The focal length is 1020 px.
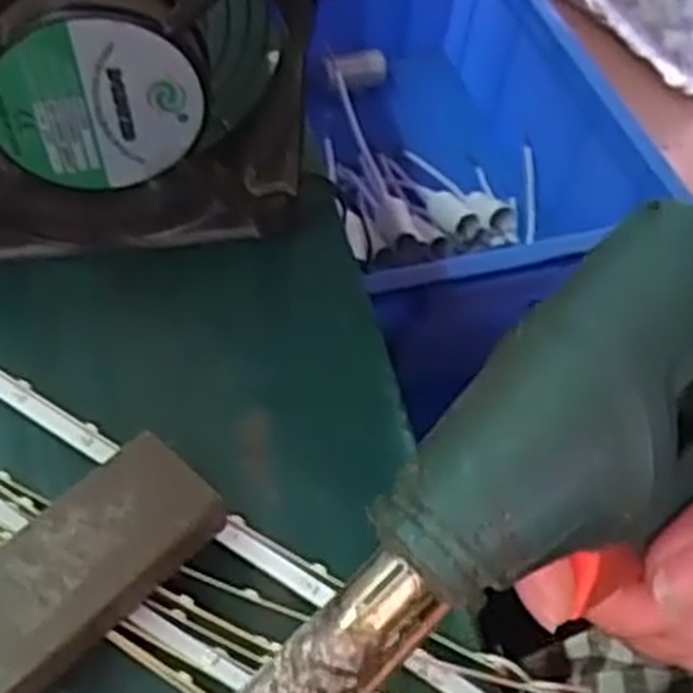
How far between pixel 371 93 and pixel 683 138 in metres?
0.79

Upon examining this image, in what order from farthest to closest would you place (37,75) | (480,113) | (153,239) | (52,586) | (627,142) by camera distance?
(480,113)
(627,142)
(153,239)
(37,75)
(52,586)

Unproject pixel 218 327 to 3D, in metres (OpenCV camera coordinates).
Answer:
(-0.040, -0.006, 0.316)

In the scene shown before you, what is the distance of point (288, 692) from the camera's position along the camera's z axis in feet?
0.59

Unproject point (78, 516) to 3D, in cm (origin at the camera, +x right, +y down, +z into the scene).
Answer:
(-6.4, 4.0, 24.0)

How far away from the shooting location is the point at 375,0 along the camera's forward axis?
3.833ft

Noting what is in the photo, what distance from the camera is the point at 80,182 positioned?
298 millimetres

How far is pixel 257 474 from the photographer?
28.2 centimetres

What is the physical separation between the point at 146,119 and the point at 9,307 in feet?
0.24

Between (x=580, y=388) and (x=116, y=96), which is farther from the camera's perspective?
(x=116, y=96)

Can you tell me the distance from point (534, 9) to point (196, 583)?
867mm

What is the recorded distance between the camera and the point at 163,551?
237 millimetres

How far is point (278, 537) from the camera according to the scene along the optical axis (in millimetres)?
269

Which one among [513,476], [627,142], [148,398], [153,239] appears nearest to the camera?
[513,476]

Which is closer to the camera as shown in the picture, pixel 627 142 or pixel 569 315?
pixel 569 315

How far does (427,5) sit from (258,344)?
97.3 cm

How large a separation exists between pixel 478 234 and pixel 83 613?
73.5cm

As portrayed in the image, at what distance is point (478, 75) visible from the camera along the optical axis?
3.776ft

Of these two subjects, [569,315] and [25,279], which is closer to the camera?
[569,315]

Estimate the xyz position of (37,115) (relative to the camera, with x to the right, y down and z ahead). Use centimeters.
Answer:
(-8.5, -6.4, 27.7)

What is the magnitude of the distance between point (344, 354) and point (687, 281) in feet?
0.46

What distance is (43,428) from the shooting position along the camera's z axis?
28.4 cm

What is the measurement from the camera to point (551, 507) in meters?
0.18
